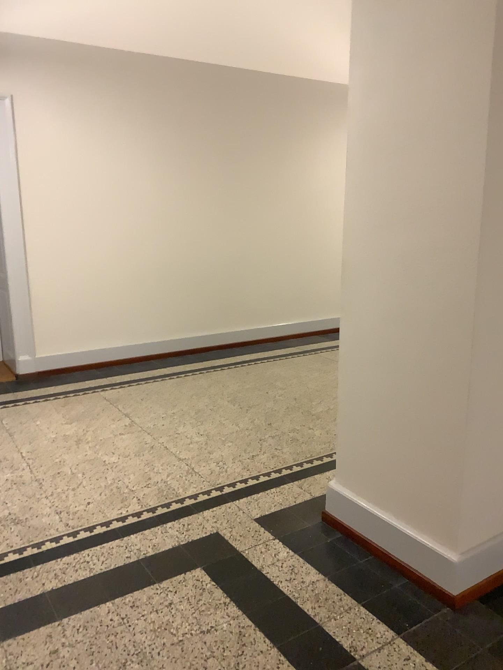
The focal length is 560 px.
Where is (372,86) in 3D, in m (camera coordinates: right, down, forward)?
(0.49, -0.98, 2.27)

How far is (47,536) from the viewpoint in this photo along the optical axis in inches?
103

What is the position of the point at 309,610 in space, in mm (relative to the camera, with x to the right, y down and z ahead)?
(225, 1082, 2141)

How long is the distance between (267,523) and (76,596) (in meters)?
0.94

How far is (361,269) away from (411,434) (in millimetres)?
718

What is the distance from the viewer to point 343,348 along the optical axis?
255 centimetres

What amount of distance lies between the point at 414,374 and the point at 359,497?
0.72 metres

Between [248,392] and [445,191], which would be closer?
[445,191]

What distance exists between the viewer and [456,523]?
85.7 inches

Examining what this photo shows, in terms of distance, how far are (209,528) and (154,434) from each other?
1.27 metres

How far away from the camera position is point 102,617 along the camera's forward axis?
2.10 m

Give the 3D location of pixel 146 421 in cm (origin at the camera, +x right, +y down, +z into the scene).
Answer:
(-76, 69, 411)

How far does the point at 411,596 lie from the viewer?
2.22 metres

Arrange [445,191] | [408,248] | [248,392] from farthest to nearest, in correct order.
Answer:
[248,392] > [408,248] > [445,191]

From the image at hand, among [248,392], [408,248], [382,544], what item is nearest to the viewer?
[408,248]

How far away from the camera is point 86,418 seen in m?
4.15

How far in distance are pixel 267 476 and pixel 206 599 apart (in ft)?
3.61

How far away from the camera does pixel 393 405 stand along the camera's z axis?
235 cm

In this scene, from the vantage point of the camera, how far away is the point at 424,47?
2012 mm

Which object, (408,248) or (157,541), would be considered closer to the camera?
(408,248)

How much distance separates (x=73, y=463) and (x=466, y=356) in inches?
95.8

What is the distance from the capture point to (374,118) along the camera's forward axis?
89.4 inches
